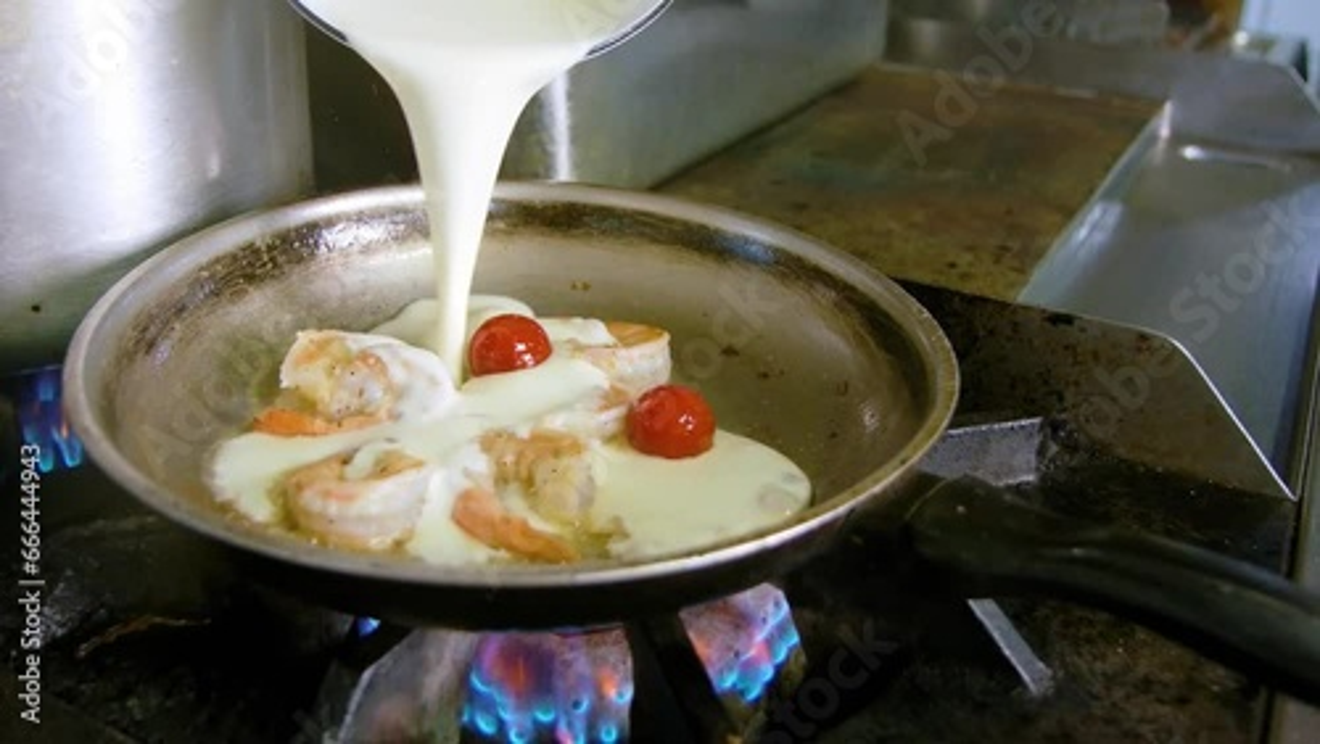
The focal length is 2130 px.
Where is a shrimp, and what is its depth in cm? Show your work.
Pixel: (352, 383)
Endpoints: (257, 415), (444, 373)
Apparent size = sqrt((444 - 257)^2 + (415 - 373)^2) = 192 px
True size: about 5.9 cm
Distance from the camera = focal length * true size / apparent size = 2130 * 5.9 / 192 = 65.5 cm
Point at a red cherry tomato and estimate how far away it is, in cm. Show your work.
Pixel: (671, 423)
Endpoints: (629, 420), (714, 426)
Apparent size = sqrt((714 - 629)^2 + (426 - 420)^2) = 85 px
True size: about 2.5 cm
Distance from the camera = focal length * true size / apparent size = 2130 * 2.5 / 85 = 62.6 cm
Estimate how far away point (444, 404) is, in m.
0.650
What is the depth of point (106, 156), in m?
0.655
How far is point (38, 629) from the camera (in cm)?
60.9
